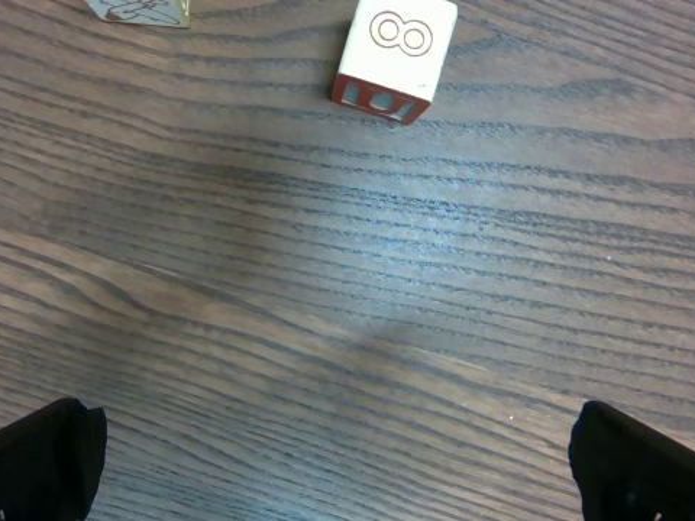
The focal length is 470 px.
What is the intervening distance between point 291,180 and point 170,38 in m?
0.066

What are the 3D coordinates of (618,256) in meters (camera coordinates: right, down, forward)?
(0.104, -0.001, 0.185)

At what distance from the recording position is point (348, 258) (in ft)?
0.568

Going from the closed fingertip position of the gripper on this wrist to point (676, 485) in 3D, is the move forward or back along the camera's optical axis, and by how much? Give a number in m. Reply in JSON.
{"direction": "back", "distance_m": 0.026}

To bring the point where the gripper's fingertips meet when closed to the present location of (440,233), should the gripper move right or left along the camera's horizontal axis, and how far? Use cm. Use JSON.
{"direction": "right", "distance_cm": 4.1}

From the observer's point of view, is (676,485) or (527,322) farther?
(527,322)

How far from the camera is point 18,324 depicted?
0.160m

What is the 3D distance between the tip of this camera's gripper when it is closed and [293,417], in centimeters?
8.2

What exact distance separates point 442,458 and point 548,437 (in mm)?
42

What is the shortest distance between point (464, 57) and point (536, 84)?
0.096ft

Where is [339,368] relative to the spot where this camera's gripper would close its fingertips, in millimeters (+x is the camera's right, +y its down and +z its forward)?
(3, 6, 79)

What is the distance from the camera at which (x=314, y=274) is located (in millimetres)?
172

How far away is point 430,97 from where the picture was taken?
0.146 meters

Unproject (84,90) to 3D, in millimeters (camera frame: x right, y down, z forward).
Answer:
(-93, -60, 161)

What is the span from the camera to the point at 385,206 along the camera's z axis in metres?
0.174

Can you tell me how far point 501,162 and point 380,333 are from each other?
0.257 ft

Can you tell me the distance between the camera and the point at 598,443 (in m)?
0.088

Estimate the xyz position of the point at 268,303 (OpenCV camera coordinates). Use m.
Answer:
(-0.029, 0.016, 0.170)

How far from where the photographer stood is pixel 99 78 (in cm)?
16.1

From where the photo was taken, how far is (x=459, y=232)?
0.583 ft

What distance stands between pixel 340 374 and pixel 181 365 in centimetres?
5.8

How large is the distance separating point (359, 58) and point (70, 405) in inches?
4.70

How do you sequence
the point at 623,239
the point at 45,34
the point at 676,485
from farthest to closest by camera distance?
the point at 623,239
the point at 45,34
the point at 676,485

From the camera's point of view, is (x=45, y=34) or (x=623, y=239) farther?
(x=623, y=239)

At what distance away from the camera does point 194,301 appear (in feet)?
0.548

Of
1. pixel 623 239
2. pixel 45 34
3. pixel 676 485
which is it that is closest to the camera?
pixel 676 485
